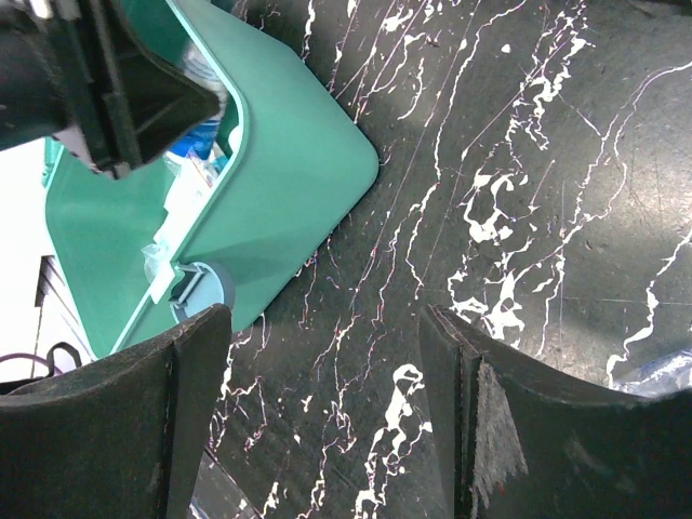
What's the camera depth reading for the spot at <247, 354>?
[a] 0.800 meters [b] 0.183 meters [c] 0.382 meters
c
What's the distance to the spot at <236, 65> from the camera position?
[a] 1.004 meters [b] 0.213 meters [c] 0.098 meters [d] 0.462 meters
b
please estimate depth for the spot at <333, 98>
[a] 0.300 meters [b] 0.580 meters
a
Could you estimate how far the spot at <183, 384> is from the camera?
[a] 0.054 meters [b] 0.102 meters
b
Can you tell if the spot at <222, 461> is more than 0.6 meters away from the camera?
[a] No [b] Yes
a
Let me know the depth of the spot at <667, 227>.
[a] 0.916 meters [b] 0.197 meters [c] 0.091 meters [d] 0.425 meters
b
